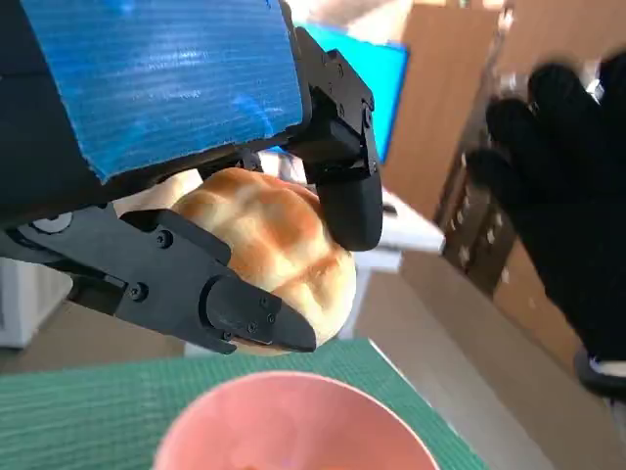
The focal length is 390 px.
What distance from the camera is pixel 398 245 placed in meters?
1.09

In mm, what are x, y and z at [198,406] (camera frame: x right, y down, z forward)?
(-86, 127, 287)

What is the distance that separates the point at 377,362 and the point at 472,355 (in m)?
1.76

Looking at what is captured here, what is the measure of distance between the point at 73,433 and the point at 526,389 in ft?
6.82

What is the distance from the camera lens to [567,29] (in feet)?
8.00

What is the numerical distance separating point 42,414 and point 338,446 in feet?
0.90

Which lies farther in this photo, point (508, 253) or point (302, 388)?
point (508, 253)

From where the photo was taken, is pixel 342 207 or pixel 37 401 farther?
pixel 37 401

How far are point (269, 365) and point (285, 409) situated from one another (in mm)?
160

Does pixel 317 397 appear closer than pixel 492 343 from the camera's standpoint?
Yes

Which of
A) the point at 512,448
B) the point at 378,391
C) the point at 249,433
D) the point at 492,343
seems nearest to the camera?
the point at 249,433

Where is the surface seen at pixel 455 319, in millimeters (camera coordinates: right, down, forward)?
(902, 517, 2406)

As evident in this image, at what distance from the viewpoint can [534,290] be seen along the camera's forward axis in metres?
2.33

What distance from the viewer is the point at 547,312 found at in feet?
7.32

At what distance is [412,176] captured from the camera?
3.60 meters

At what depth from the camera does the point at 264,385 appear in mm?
326

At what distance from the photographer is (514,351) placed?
7.157 ft

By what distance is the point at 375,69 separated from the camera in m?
1.09

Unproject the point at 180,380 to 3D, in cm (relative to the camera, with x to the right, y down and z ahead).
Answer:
(-14.9, 16.2, 43.4)

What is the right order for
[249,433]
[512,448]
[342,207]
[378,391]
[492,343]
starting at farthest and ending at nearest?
[492,343]
[512,448]
[378,391]
[249,433]
[342,207]

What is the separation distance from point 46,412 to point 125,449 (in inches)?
3.46

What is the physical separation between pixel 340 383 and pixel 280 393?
0.176 ft

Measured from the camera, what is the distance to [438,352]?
2032 mm
